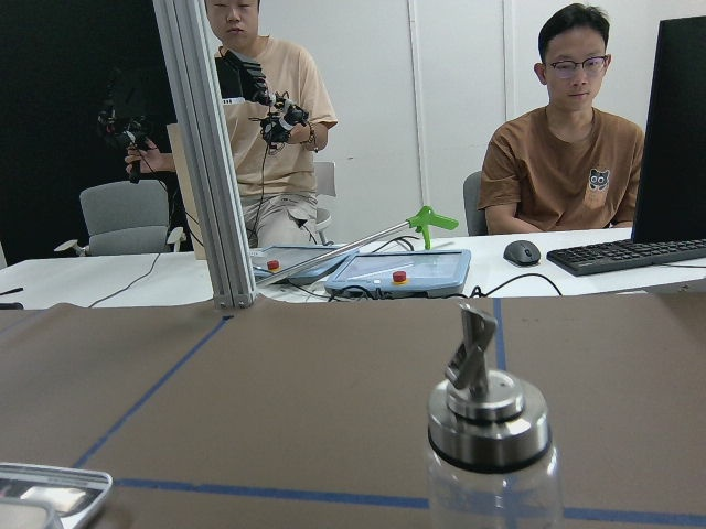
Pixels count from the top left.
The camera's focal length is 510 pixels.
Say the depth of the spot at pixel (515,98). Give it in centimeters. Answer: Its depth is about 241.1 cm.
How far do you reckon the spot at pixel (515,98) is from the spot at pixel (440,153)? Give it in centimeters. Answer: It's about 42.7 cm.
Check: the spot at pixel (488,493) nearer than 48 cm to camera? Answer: yes
